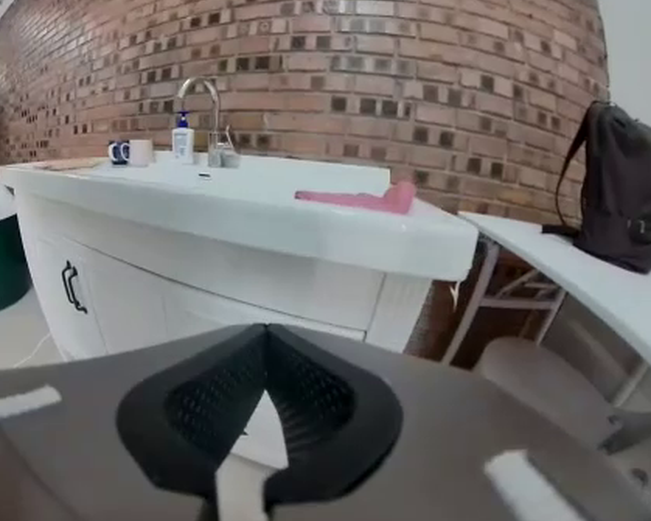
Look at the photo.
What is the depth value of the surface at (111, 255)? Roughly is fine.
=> 30 cm.
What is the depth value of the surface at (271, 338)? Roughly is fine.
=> 10 cm.
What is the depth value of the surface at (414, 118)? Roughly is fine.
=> 60 cm.
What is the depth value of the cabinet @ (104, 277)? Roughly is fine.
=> 32 cm.
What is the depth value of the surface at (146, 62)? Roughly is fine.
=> 51 cm.
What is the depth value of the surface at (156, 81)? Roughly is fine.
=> 55 cm.
